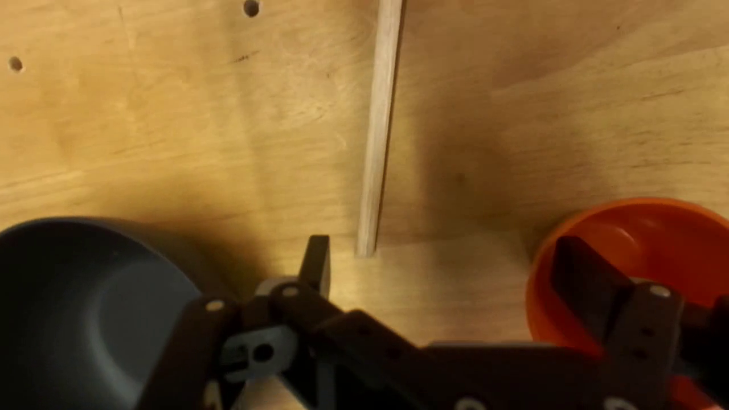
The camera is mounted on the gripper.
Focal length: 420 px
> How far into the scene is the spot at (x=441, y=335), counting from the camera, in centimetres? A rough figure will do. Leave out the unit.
25
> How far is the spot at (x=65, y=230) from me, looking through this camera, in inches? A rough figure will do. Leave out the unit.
9
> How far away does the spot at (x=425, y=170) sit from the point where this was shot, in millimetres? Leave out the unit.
235
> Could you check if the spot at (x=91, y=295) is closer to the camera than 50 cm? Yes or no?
yes
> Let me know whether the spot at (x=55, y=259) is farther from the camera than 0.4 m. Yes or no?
no
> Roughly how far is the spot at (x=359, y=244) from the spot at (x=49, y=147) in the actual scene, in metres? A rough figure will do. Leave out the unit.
0.21
